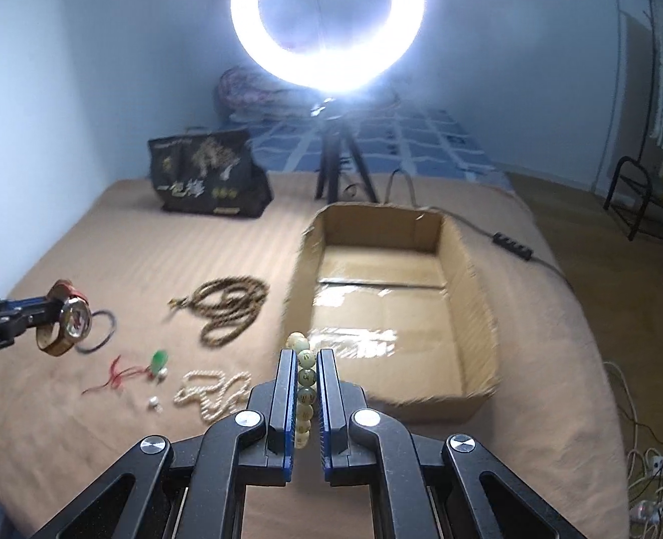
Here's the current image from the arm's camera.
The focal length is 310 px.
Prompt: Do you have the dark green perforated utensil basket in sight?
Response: No

